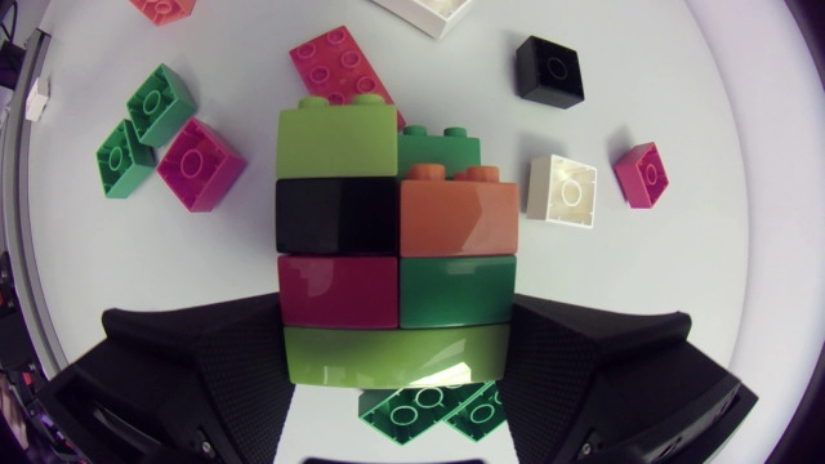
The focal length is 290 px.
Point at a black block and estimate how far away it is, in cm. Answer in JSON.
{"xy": [337, 213], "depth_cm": 7.6}
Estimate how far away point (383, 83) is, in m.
0.13
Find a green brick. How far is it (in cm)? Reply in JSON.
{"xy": [456, 290], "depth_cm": 7.8}
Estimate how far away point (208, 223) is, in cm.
12.5
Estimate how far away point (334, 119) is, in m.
0.07
